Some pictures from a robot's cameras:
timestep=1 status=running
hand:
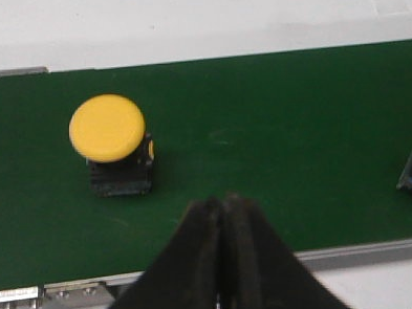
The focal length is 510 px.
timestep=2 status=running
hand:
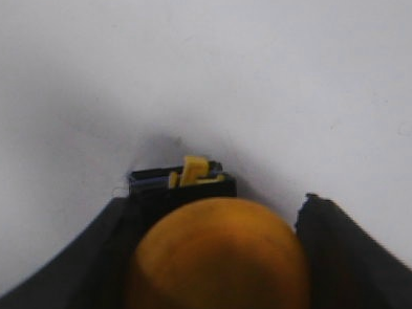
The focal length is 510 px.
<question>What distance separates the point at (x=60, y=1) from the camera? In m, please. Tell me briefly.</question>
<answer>0.164 metres from the camera.</answer>
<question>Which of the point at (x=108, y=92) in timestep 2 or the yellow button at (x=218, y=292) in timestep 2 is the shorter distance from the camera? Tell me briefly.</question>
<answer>The yellow button at (x=218, y=292) in timestep 2, I think.</answer>
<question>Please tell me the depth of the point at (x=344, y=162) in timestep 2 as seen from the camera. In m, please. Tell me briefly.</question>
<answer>0.187 metres, roughly.</answer>
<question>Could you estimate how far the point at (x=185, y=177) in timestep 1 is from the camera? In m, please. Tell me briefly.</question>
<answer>Somewhere near 0.333 metres.</answer>
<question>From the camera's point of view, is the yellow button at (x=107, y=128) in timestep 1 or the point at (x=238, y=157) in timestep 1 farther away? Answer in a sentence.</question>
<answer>The point at (x=238, y=157) in timestep 1, it's more distant.</answer>
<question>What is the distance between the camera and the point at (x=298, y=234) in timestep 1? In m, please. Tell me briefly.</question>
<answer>About 0.318 metres from the camera.</answer>
